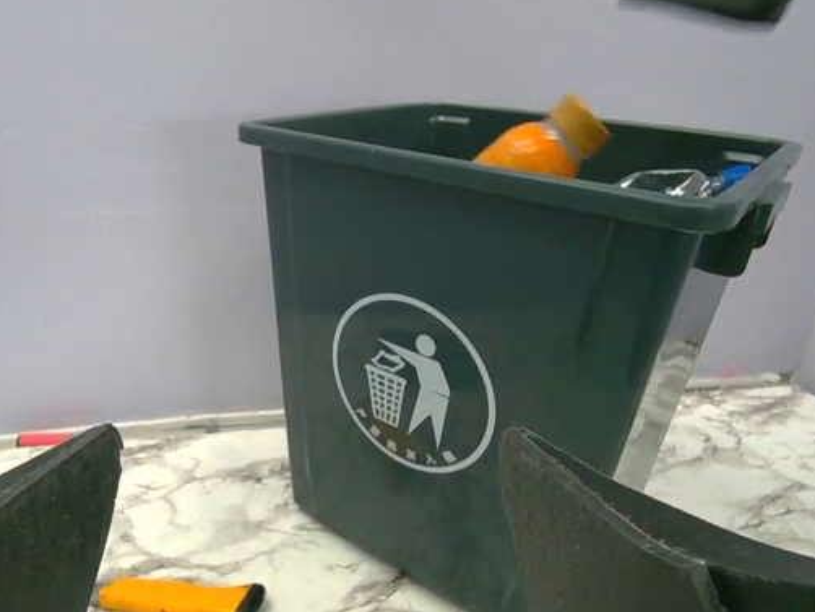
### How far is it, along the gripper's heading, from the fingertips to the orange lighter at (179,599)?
8.8 cm

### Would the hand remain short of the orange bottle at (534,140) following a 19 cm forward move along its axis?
yes

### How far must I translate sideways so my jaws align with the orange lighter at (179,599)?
11.3 cm left

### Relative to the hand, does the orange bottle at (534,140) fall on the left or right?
right

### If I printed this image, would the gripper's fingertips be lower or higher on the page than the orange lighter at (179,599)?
higher

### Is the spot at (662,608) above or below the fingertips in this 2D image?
below

